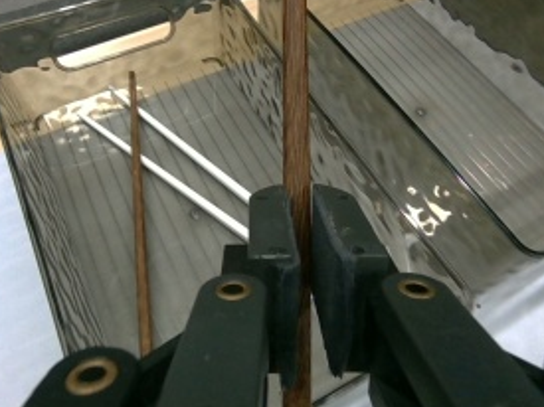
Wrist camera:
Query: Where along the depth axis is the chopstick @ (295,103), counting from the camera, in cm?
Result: About 9.7 centimeters.
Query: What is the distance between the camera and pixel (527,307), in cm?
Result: About 25.8 centimeters.
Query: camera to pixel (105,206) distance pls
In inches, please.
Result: About 10.7 inches.
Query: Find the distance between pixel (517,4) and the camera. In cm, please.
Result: About 30.3 centimeters.
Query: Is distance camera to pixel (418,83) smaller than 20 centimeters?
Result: No.
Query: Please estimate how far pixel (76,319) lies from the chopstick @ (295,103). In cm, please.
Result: About 15.1 centimeters.
